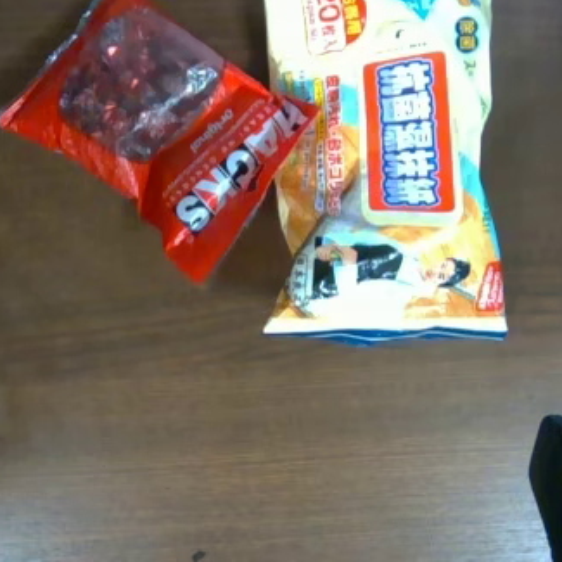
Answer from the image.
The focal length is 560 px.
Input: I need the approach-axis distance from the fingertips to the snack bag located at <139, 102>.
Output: About 9.2 in.
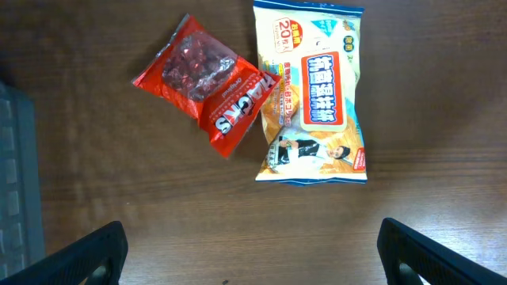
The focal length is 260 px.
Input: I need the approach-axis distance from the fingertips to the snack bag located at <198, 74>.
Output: About 9.2 in.
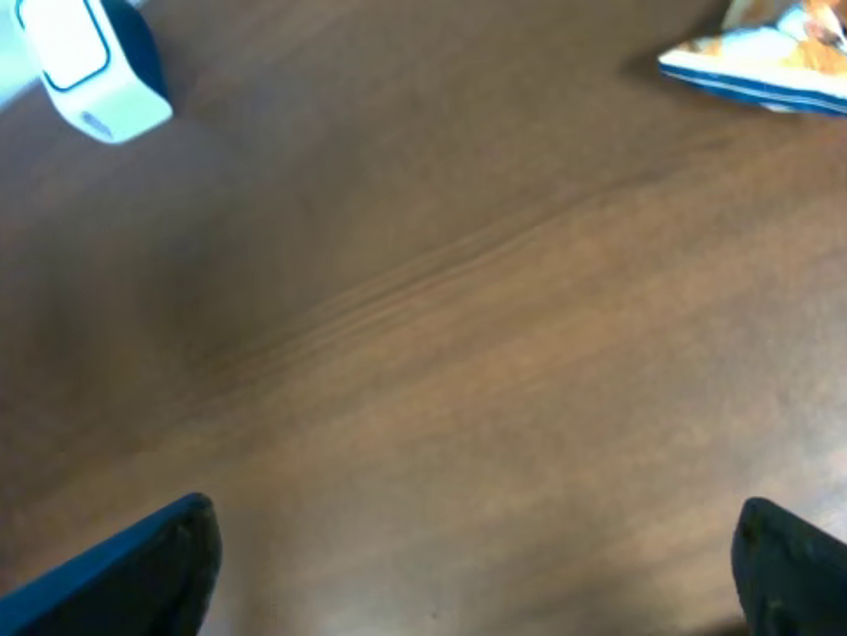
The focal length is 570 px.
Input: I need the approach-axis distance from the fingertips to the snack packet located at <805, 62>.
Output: About 12.1 in.
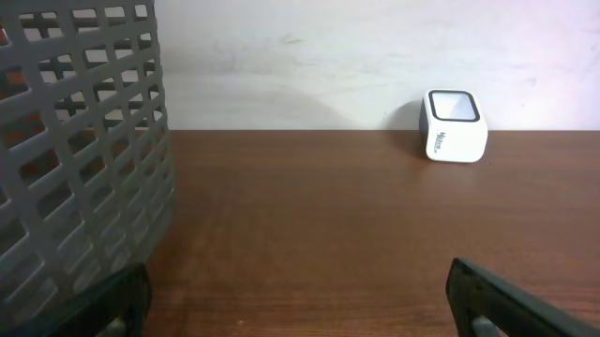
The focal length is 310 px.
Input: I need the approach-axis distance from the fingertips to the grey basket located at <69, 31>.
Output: About 5.1 in.
